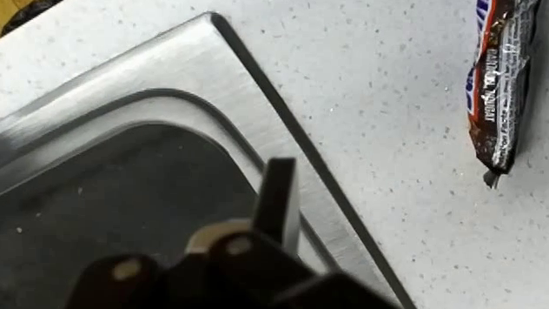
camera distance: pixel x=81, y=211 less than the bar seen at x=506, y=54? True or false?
False

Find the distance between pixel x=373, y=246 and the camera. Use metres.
I'd estimate 0.398 metres.

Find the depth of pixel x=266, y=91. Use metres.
The depth is 0.366 metres.

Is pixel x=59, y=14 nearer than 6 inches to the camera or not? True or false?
False

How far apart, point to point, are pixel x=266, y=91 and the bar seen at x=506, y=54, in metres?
Somewhere around 0.134 metres.

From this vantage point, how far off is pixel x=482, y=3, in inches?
The camera is 12.1 inches from pixel x=482, y=3.

